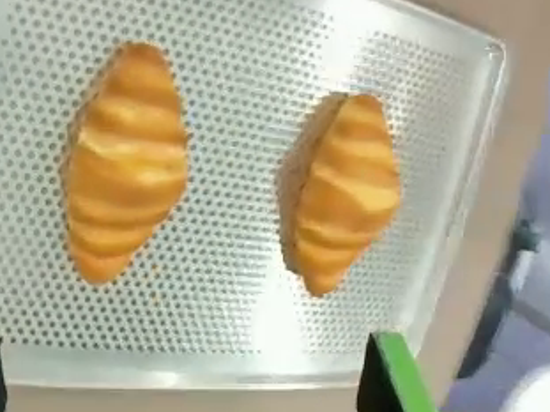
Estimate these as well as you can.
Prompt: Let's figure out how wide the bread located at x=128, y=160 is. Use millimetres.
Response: 69 mm

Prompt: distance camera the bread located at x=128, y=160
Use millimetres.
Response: 352 mm

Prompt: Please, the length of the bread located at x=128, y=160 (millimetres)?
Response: 132 mm

